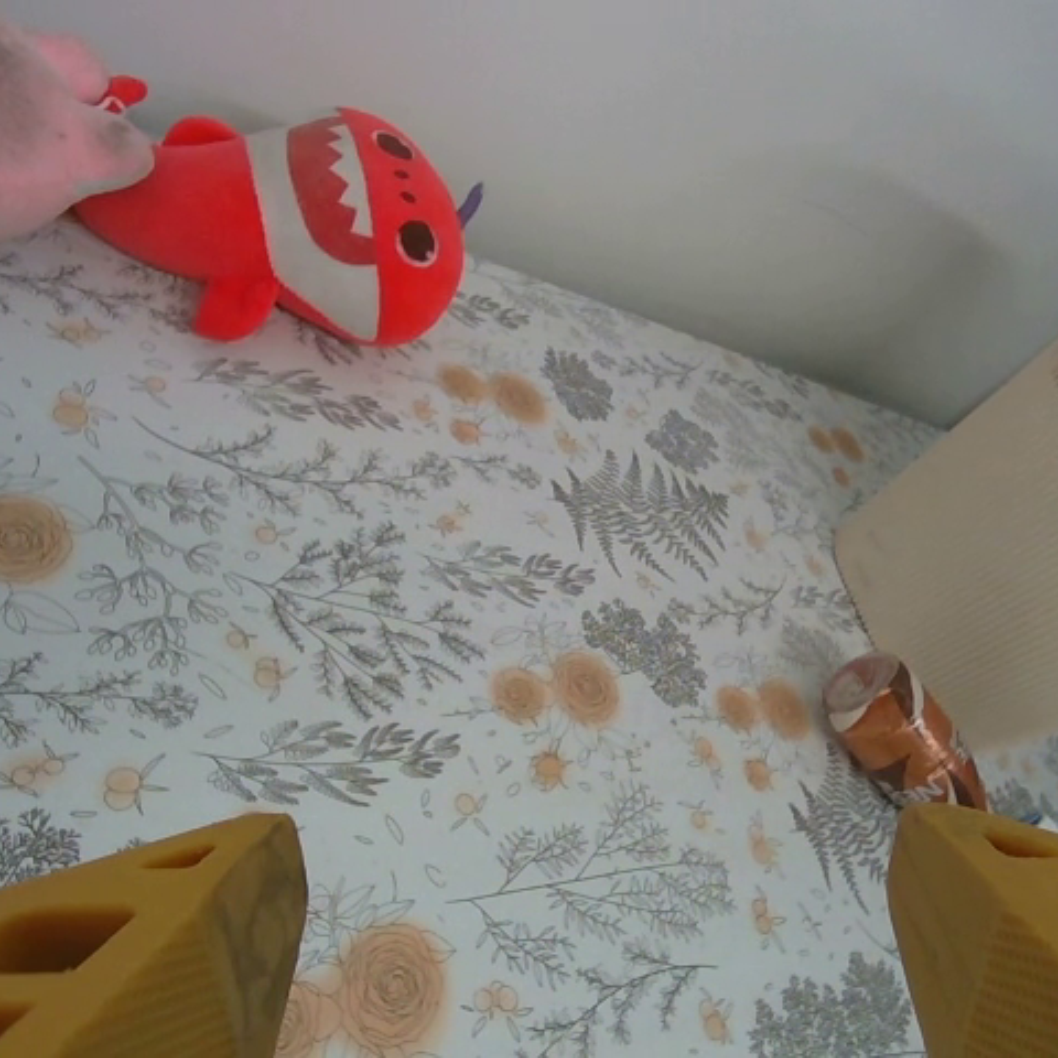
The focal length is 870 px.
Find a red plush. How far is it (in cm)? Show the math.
Pixel: (320, 219)
Endpoints: (82, 221), (461, 227)
Span in pixels = sqrt((461 - 82)**2 + (227 - 221)**2) = 379 px
Actual span ~ 18.2 cm
Depth = focal length * actual span / span in pixels = 870 * 18.2 / 379 = 41.8 cm
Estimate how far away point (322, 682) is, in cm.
36.9
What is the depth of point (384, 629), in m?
0.400
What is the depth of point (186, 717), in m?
0.329
